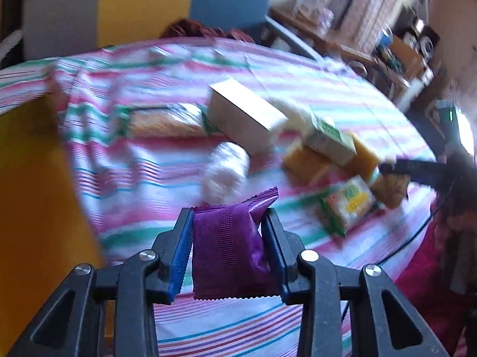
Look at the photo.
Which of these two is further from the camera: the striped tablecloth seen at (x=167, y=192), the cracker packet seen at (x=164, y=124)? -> the cracker packet
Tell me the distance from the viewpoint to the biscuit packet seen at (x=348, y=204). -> 24cm
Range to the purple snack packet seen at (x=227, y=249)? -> 9cm
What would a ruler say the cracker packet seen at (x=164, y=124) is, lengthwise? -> 9cm
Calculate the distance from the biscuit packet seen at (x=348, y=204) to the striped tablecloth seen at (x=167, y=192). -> 22cm
